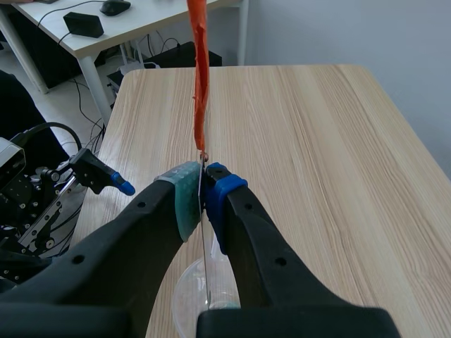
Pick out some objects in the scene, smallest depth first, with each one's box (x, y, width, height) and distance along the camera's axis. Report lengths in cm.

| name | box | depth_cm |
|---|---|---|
| small black box | [63, 12, 41, 26] | 77.4 |
| white desk | [13, 0, 236, 125] | 89.0 |

